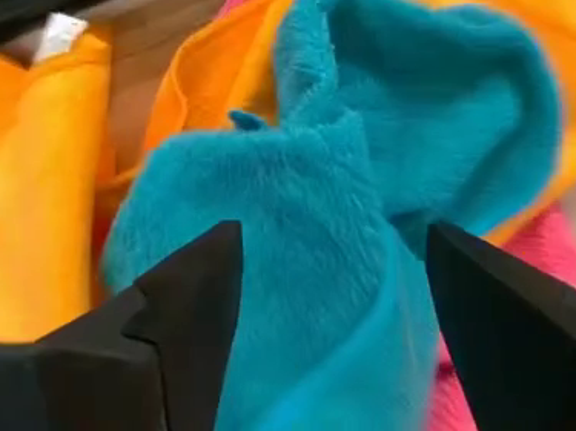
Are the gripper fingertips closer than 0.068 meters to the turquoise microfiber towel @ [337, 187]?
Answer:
yes
